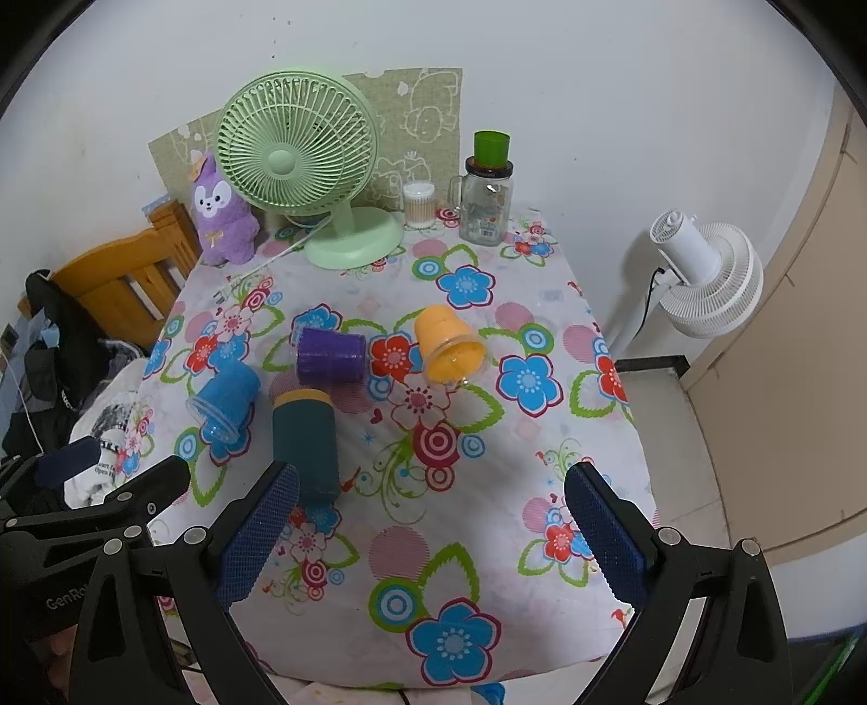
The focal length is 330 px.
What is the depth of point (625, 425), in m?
0.35
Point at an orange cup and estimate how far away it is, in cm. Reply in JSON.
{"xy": [449, 347], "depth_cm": 35.5}
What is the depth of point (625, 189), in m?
0.56
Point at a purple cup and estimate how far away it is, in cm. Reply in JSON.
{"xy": [330, 356], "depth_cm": 34.5}
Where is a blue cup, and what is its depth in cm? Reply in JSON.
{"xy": [225, 401], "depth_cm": 31.5}
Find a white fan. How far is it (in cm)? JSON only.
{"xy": [710, 270], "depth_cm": 49.0}
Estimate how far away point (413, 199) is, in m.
0.51
